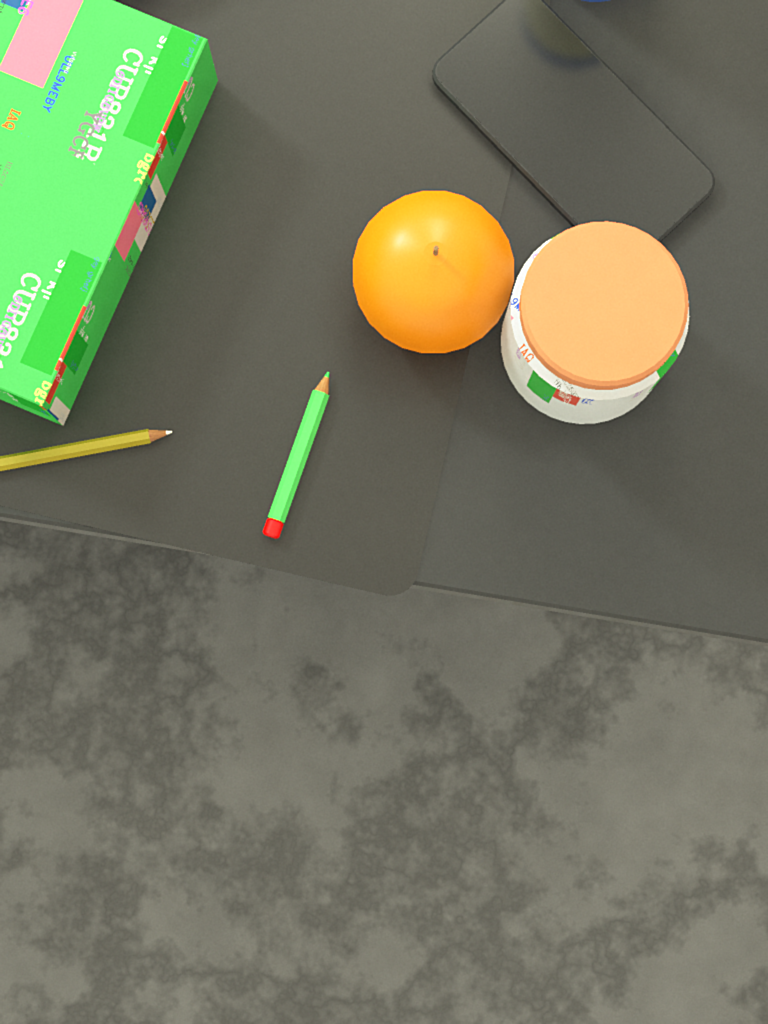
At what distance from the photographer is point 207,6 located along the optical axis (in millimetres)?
964

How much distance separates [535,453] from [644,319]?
117mm

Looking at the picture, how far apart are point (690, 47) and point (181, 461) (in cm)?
35.0

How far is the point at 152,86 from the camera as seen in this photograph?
897 millimetres

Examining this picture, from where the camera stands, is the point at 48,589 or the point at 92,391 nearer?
the point at 92,391

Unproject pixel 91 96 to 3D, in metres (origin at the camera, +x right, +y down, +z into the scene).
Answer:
(-0.146, -0.207, 0.896)

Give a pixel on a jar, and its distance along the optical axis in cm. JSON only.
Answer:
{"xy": [594, 322], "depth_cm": 84.7}

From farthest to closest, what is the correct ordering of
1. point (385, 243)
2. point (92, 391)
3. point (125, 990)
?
1. point (125, 990)
2. point (92, 391)
3. point (385, 243)

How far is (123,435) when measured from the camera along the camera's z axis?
931 millimetres

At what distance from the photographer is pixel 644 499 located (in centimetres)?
93.5

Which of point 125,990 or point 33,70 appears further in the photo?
point 125,990

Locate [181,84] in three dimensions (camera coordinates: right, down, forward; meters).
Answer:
(-0.101, -0.213, 0.897)

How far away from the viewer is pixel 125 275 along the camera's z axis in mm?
936

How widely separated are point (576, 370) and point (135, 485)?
0.797ft

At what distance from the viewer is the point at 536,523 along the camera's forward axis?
0.93m

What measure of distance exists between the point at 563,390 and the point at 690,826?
2.600 feet

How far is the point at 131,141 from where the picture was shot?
89.3cm

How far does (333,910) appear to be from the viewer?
1.55 metres
